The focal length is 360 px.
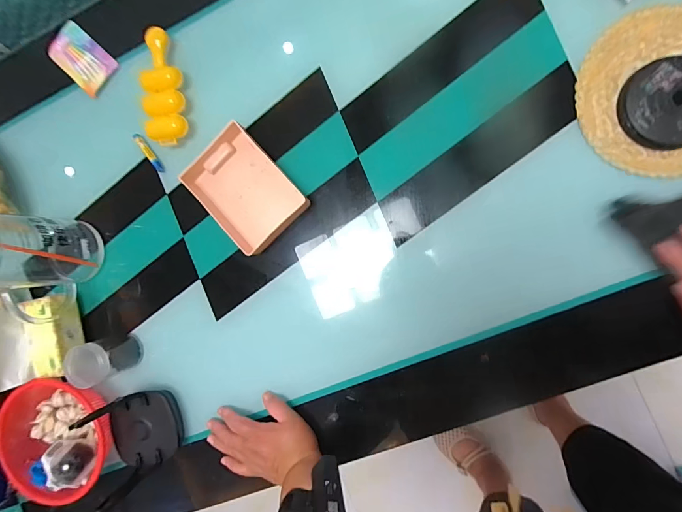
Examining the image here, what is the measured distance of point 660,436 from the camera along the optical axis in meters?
0.911

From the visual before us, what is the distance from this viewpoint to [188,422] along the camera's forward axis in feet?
1.847

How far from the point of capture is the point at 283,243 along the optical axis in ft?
1.738

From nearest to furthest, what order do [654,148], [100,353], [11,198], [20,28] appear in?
[654,148]
[100,353]
[11,198]
[20,28]

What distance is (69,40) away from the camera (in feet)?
1.880

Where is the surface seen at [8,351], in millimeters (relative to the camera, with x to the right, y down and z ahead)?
(-478, 137, 523)

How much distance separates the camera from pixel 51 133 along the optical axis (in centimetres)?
71.4

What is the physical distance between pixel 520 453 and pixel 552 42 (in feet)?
3.215

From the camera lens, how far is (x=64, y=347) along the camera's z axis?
1.807 ft

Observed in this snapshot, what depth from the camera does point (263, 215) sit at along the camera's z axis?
1.751ft

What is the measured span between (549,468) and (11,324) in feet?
3.851

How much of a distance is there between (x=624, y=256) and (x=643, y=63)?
241 mm

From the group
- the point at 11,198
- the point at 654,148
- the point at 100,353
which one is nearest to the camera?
the point at 654,148

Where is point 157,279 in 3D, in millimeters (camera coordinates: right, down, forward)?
(-378, 48, 748)

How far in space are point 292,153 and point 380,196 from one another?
145 millimetres

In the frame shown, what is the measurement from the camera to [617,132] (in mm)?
456

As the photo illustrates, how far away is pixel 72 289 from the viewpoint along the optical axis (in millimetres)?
559

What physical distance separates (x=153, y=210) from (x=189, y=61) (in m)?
0.269

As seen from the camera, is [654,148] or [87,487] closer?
[654,148]

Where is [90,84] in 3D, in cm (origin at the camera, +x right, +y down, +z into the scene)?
(-39.2, -26.8, 56.9)

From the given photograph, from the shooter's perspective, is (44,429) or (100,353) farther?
(44,429)

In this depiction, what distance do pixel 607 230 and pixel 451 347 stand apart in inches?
9.84
